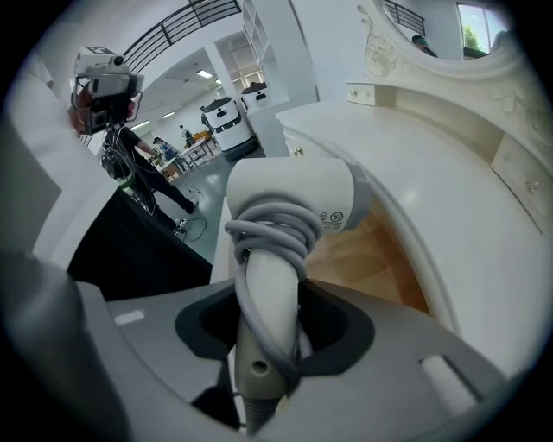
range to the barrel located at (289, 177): 98 millimeters
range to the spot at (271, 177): 99 millimeters
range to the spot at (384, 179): 131 millimeters
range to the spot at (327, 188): 97 millimeters
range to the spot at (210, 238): 1284 millimeters
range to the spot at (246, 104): 1788 millimeters
